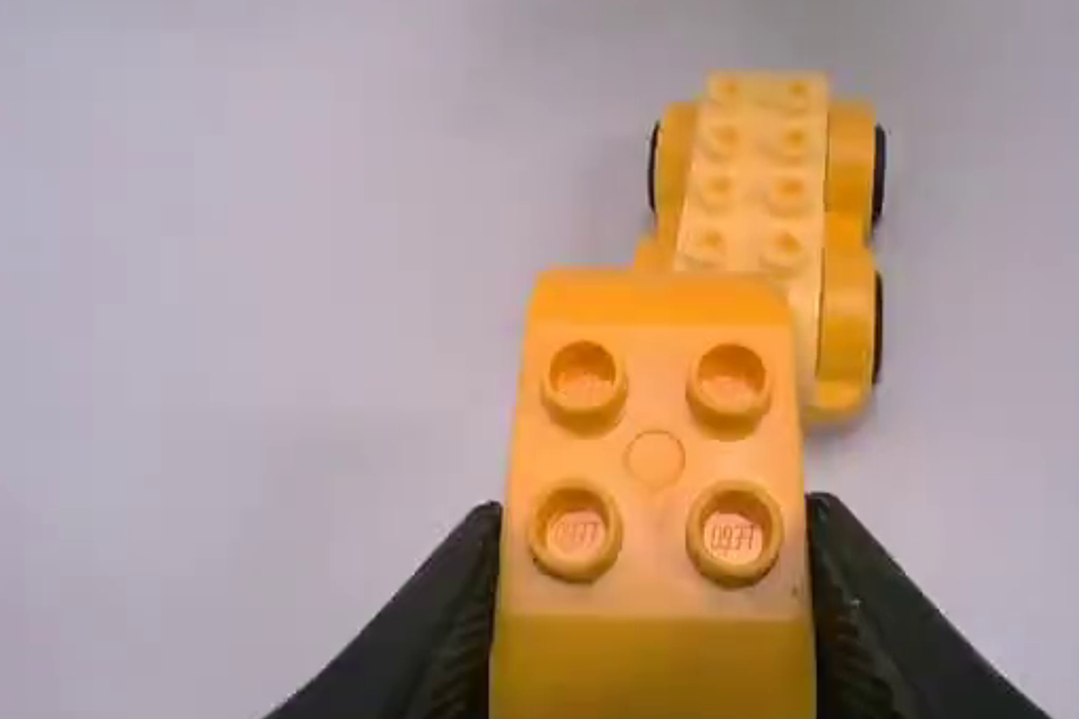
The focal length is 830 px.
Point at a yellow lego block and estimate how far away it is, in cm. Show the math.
Position in the image: (656, 618)
Endpoints: (506, 507), (802, 507)
Size in the image = 802 − 506 = 296 px
Actual size ≈ 3.2 cm
Distance = focal length × actual size ÷ size in the image = 830 × 3.2 ÷ 296 = 9.0 cm
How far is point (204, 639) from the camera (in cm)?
18.0
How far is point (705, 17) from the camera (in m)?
0.293
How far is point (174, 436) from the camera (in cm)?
21.3
